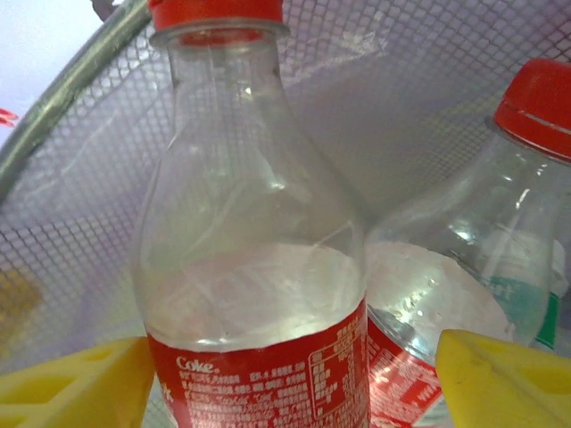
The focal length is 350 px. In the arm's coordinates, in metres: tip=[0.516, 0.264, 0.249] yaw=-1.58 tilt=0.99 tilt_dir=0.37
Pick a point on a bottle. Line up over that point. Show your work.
Bottle: pixel (248, 258)
Spot straight below the gripper: (294, 350)
Error right in the image: about 0.006 m (measured in the arm's xy plane; from this camera angle, the point appears left of the landing spot)
Error up in the image: about 0.016 m
Image right, in the arm's axes = (cos(yaw), sin(yaw)) = (cos(-1.58), sin(-1.58)) = (-0.009, -1.000)
Image up, in the arm's axes = (-sin(yaw), cos(yaw)) = (1.000, -0.009)
Move = error right * image right + error up * image up = 0.006 * (-0.009, -1.000) + 0.016 * (1.000, -0.009) = (0.016, -0.006) m
New position = tip + move = (0.516, 0.264) + (0.016, -0.006) = (0.532, 0.258) m
Length of the move = sqrt(0.016^2 + (-0.006)^2) = 0.017 m
Lined up before the move (within 0.02 m)? 0.017 < 0.02, so yes
